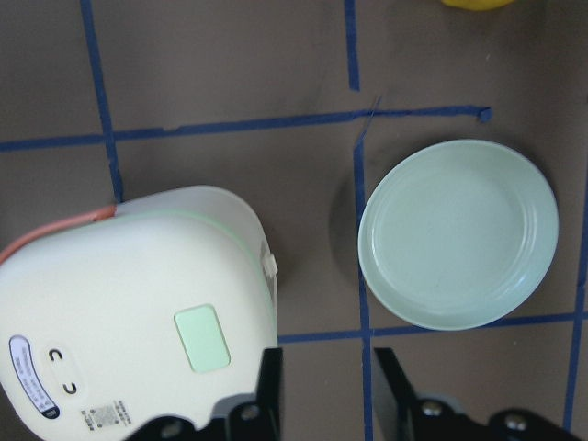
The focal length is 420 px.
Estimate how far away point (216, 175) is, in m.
0.426
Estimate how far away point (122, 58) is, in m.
0.397
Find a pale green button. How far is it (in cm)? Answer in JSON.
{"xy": [198, 328], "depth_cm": 26.5}
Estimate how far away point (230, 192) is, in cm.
40.9
